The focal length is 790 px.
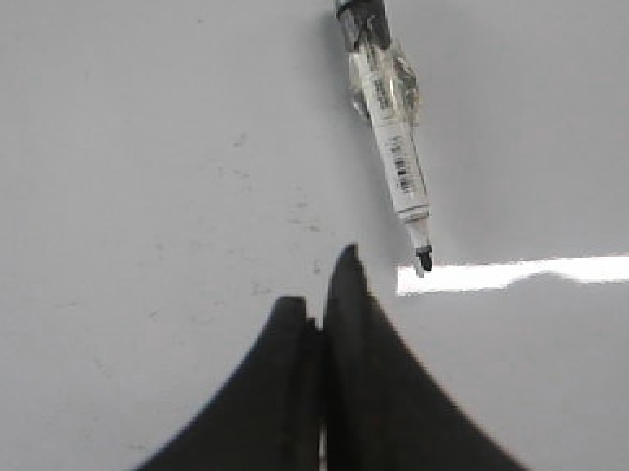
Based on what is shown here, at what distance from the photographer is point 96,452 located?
1.117ft

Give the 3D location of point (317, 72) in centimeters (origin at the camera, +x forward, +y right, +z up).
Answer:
(35.7, 0.1, 7.4)

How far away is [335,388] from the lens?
11.2 centimetres

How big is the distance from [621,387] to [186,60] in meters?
0.234

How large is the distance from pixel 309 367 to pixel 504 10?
0.935 feet

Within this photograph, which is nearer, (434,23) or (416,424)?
(416,424)

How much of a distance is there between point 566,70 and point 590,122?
0.026 metres

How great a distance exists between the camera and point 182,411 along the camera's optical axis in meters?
0.341

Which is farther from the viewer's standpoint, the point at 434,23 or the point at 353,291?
the point at 434,23

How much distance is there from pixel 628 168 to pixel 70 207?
0.244m

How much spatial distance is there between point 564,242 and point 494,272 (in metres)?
0.033

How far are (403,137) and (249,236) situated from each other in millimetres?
80

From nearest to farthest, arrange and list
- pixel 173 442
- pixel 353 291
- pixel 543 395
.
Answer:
pixel 173 442 → pixel 353 291 → pixel 543 395

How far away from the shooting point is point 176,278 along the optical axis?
0.348m

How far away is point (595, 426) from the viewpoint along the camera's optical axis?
1.089ft

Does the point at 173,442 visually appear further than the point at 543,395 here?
No

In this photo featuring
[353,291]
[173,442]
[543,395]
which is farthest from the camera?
[543,395]

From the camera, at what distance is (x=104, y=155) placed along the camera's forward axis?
0.356 metres

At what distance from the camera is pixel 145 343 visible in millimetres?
345

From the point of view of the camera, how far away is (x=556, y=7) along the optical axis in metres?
0.354

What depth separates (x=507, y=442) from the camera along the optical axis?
0.332m

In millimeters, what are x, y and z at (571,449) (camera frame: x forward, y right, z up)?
(331, 104, -86)

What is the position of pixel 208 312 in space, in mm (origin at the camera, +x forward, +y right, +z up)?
(346, -45, -33)
